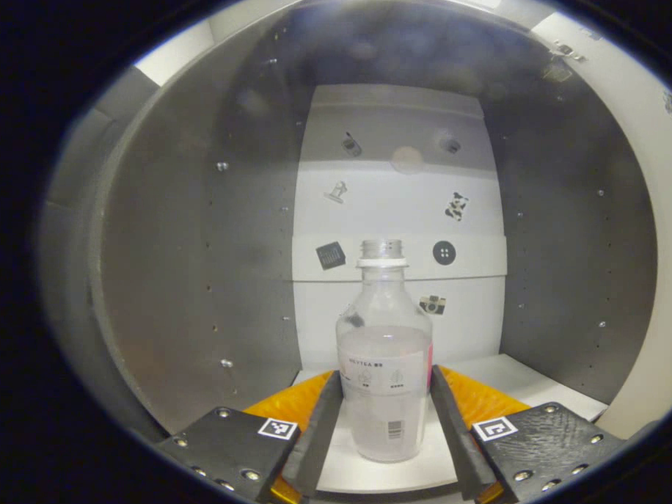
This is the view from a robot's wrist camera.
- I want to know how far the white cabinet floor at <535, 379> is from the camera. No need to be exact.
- about 20 centimetres
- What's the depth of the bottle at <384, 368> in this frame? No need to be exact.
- about 10 centimetres
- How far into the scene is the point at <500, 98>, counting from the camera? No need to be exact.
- about 28 centimetres
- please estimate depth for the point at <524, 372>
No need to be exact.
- about 23 centimetres
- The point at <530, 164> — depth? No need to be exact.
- about 25 centimetres
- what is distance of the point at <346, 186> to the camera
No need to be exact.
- about 39 centimetres
